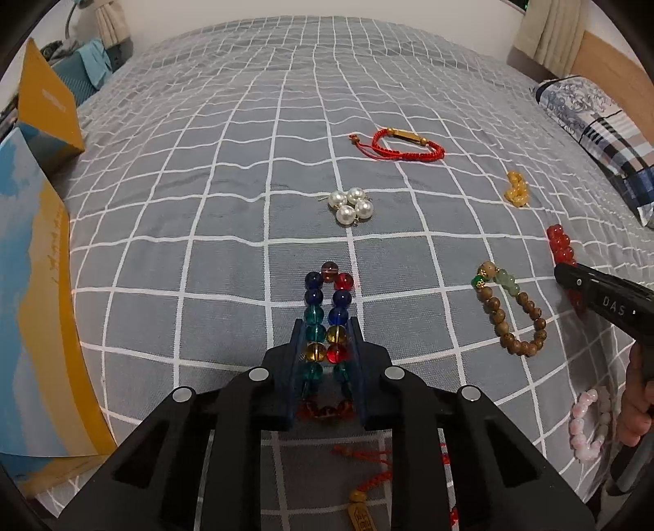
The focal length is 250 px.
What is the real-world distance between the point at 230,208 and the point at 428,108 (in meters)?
0.295

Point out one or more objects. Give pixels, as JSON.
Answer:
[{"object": "multicoloured bead bracelet", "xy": [328, 302]}]

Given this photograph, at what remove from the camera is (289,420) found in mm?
61

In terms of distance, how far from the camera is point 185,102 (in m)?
0.264

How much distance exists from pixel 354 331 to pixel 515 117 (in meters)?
0.622

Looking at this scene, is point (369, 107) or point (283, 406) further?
point (369, 107)

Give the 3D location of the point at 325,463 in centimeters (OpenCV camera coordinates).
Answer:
(0.0, 8.9, 8.9)

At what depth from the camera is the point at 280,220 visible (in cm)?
15.2

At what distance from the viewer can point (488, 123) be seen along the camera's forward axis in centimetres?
30.2

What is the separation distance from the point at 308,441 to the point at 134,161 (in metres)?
0.278

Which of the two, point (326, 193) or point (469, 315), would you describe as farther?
point (326, 193)

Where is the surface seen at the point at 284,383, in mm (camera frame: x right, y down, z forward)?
(-13, 36, 72)

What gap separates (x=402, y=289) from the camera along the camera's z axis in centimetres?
13.4

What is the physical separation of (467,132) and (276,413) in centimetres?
34.4

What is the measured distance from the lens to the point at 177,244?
136mm

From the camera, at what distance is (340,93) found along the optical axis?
11.03 inches

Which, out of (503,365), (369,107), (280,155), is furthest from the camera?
(369,107)

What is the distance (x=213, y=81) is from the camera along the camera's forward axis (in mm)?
334
